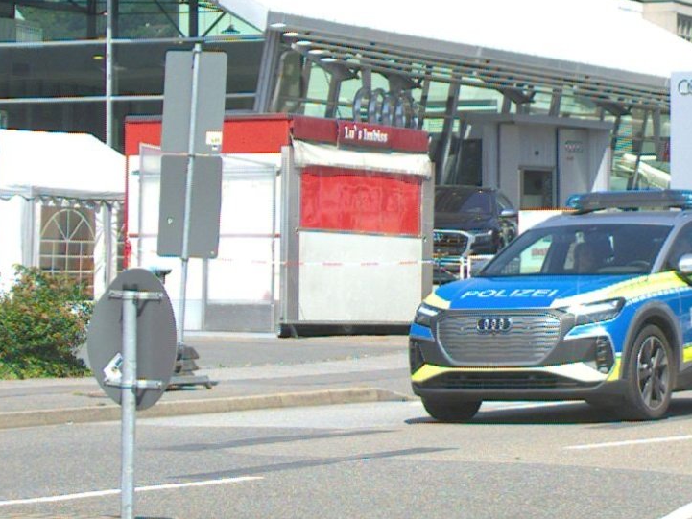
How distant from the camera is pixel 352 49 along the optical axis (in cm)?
5366

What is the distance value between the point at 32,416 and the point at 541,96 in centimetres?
3783

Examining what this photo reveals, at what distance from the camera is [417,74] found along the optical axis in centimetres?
5691

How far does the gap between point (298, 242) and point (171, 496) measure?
24721 mm

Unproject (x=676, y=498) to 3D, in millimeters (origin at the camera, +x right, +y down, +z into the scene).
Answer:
(1756, 1264, 17481)

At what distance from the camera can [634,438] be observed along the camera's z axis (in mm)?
22427

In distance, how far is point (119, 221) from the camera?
4840 cm

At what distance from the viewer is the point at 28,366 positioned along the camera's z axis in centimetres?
3010

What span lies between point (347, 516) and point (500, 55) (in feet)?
148

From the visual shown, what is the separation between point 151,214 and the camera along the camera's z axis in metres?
42.4

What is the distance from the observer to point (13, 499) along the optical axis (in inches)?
654

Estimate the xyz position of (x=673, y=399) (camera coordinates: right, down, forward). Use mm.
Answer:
(2438, 1034, 24498)

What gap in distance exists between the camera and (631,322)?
80.2ft

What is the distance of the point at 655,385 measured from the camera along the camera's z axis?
24.5 metres

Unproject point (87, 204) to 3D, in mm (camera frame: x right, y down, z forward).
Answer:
(-3518, -744, 44798)
